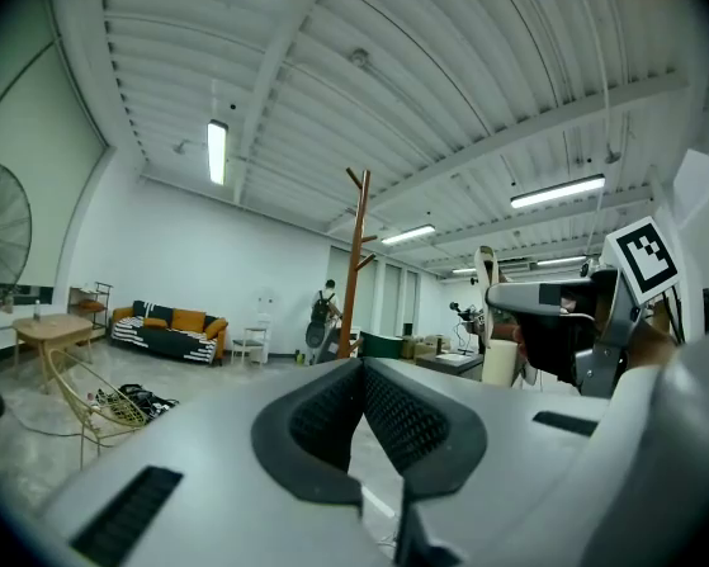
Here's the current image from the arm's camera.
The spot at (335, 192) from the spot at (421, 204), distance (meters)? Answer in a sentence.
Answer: As the crow flies, the spot at (335, 192) to the spot at (421, 204) is 1.96 m.
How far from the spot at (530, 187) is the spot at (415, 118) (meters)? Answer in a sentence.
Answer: distance from the spot at (415, 118) to the spot at (530, 187) is roughly 2.74 m
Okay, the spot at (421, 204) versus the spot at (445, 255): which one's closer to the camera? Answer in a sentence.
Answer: Looking at the spot at (421, 204) and the spot at (445, 255), the camera sits closer to the spot at (421, 204).
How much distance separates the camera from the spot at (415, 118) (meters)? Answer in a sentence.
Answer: The image puts the spot at (415, 118) at a depth of 1.92 m.
